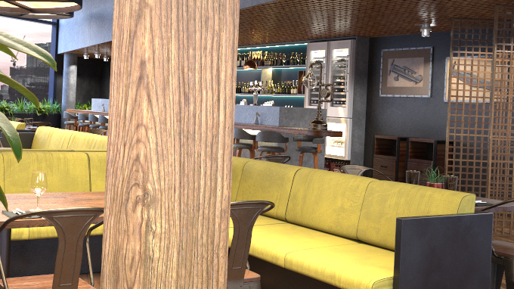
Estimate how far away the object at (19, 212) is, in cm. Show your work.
Edges: (2, 214), (38, 212)
Real size ≈ 18.6 cm
Size in the image = √((38 − 2)² + (214 − 212)²) = 36 px
Focal length ≈ 670 px
Distance from the camera = focal length × real size / size in the image = 670 × 18.6 / 36 = 346.2 cm
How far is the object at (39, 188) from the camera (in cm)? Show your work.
Edges: (40, 171), (35, 211)
Real size ≈ 21.6 cm
Size in the image = √((40 − 35)² + (211 − 171)²) = 40 px
Distance from the camera = focal length × real size / size in the image = 670 × 21.6 / 40 = 361.8 cm
